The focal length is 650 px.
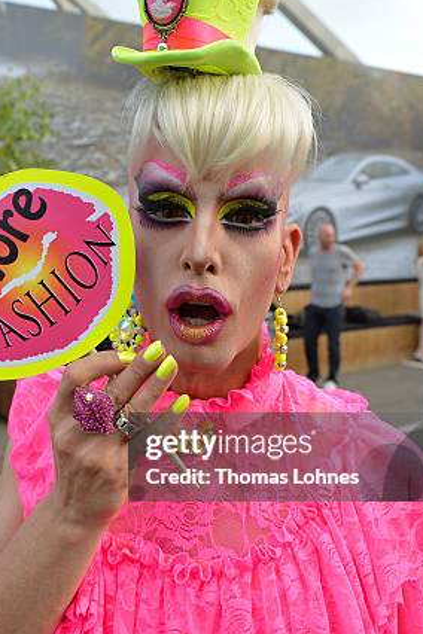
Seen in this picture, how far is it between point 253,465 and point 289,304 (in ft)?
26.1

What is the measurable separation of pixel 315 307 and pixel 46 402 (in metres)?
5.77

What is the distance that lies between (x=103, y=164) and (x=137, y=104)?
707cm

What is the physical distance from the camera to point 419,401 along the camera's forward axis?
719 cm

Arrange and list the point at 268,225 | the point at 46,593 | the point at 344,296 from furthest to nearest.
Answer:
the point at 344,296 > the point at 268,225 > the point at 46,593

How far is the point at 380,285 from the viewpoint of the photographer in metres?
10.6

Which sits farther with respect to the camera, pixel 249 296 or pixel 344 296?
pixel 344 296

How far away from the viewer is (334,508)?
3.22ft

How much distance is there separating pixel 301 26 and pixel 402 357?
6888 mm

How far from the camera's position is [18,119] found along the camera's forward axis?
20.2 feet

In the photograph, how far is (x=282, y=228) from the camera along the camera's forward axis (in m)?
1.00

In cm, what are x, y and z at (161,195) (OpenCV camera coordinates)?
(-7, -17, 92)

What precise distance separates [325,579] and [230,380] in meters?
0.32

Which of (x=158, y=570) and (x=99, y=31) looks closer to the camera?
(x=158, y=570)

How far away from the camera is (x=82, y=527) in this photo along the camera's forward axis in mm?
777

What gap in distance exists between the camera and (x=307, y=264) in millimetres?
9800

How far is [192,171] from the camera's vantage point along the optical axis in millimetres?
909

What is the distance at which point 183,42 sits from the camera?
0.90 m

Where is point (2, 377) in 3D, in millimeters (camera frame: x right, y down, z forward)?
(-263, 76, 815)

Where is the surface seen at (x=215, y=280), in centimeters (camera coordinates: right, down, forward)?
(0, -5, 89)

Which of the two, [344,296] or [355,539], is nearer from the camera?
[355,539]

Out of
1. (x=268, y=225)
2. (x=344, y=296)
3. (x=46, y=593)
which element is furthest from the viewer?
(x=344, y=296)

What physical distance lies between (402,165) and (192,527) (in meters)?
11.0
